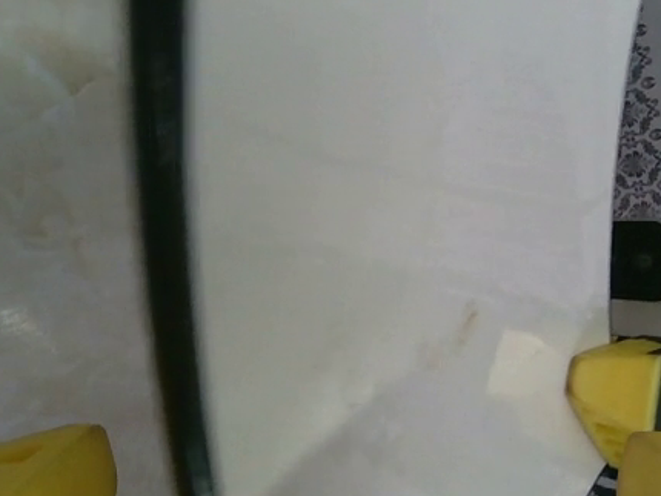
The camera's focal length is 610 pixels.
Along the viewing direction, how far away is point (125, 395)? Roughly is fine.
Maybe 312 millimetres.
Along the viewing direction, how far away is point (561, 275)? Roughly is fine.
Maybe 214 millimetres.
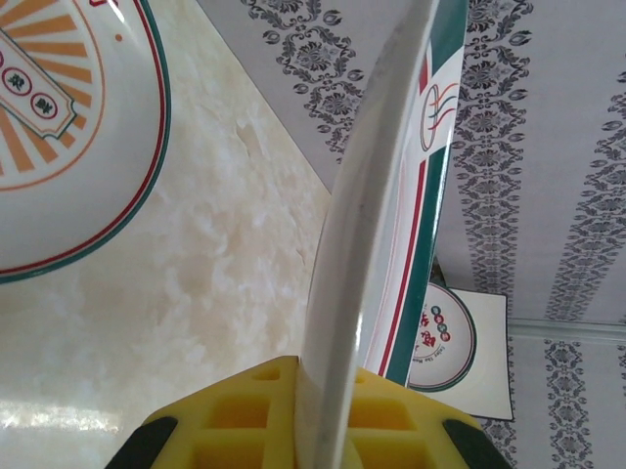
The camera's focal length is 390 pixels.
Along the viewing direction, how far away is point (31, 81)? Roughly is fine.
Maybe 194 millimetres.
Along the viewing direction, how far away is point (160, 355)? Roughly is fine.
Maybe 266 millimetres.
